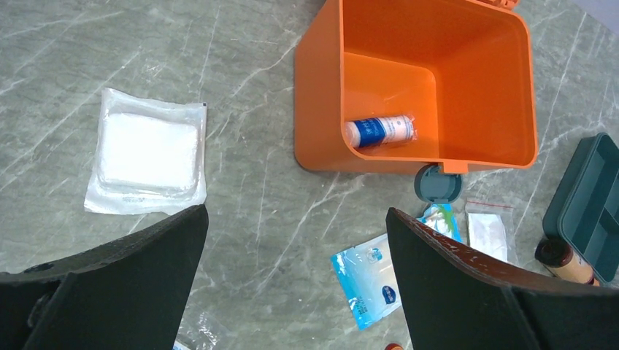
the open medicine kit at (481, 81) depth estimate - 14.3 in
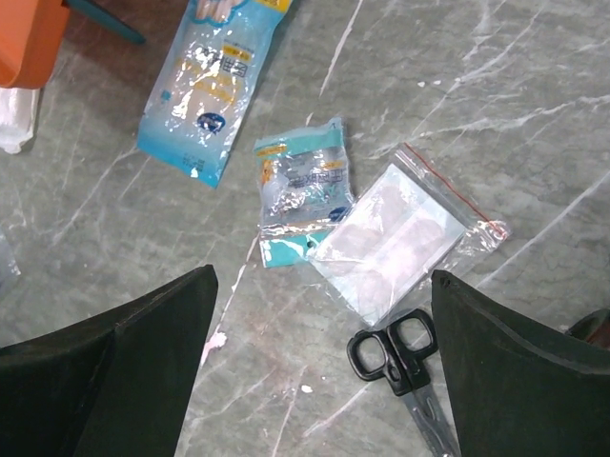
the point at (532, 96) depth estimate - 9.8 in
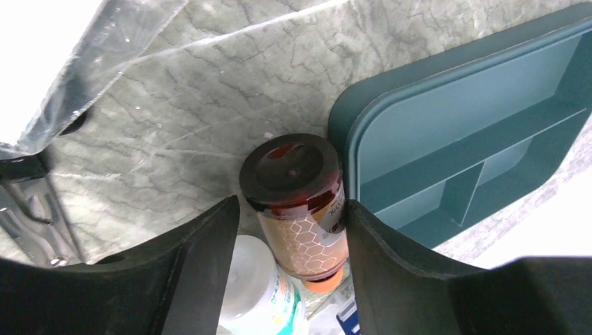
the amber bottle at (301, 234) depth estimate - 5.1 in
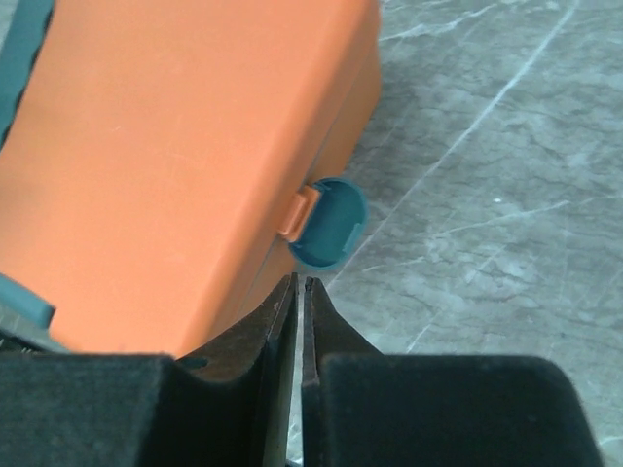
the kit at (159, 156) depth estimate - 7.0 in
